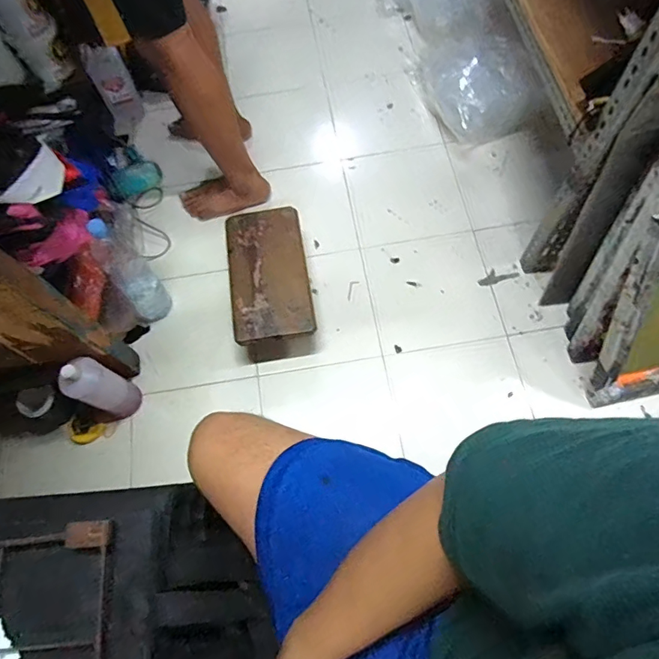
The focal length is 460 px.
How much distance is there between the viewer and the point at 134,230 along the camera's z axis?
4.113 ft

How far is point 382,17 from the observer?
165.4 centimetres

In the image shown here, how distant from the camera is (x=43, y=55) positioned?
1.258 m

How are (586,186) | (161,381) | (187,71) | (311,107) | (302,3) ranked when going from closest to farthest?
(586,186)
(187,71)
(161,381)
(311,107)
(302,3)

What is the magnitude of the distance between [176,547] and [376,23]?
1769 millimetres

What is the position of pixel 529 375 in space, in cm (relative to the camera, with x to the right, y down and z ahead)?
(47.0, 10.8, 109.1)

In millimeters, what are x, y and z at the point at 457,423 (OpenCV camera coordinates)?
(290, 213, 1052)

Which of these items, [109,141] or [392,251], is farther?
[109,141]

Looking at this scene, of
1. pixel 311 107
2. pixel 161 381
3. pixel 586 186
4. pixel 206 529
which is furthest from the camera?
pixel 311 107

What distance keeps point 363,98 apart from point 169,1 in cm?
74.5

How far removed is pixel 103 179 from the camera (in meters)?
1.252

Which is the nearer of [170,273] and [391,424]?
[391,424]

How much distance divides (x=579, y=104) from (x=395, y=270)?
52.5 cm

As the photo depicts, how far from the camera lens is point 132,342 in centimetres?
113.7

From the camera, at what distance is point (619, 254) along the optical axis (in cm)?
88.1

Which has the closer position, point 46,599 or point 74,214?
point 46,599

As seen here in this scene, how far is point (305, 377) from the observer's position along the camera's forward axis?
108.0 centimetres

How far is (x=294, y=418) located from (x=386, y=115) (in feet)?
3.314

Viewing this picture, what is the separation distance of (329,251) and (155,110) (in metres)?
0.755

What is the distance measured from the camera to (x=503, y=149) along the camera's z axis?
1352 mm

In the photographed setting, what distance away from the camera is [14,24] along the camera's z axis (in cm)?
119.0

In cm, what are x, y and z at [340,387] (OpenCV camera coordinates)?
(2.4, 13.4, 107.8)

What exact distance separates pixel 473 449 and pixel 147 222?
1196 millimetres
